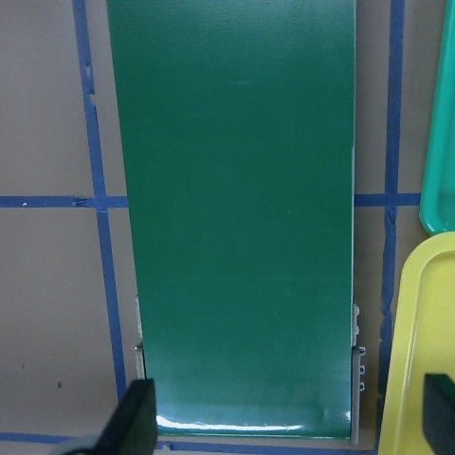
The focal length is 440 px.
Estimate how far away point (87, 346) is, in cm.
40.4
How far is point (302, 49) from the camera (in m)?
0.26
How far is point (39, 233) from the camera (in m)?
0.38
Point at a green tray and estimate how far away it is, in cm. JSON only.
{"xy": [236, 89], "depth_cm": 27.2}
